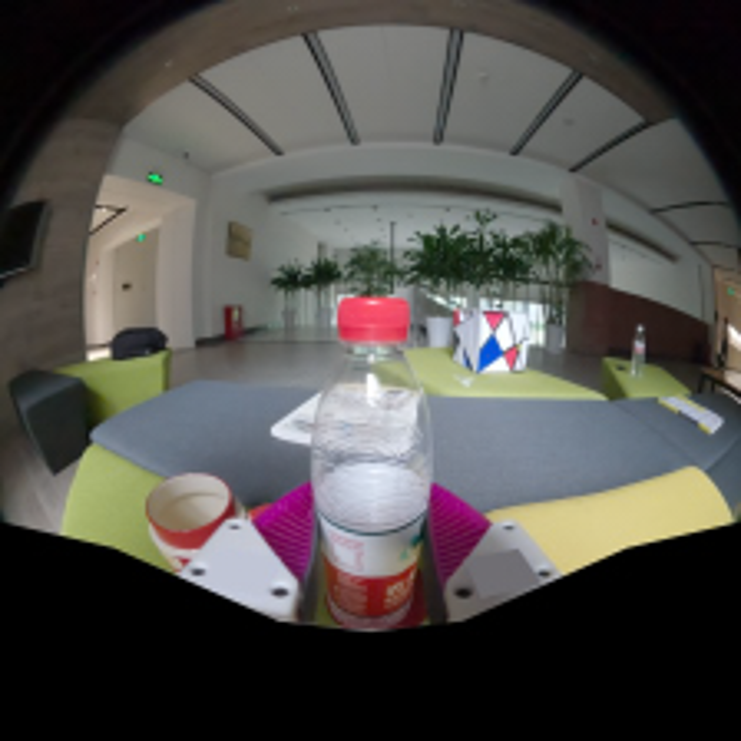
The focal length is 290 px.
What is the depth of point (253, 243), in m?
5.147
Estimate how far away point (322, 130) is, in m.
2.850
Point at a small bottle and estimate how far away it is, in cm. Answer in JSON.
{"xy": [372, 441], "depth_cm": 10.8}
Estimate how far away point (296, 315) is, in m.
6.850
